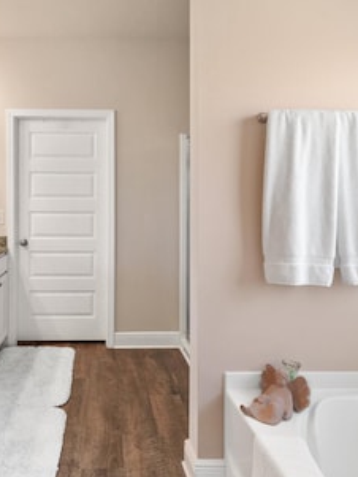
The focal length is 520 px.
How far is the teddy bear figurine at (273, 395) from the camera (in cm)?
189.3
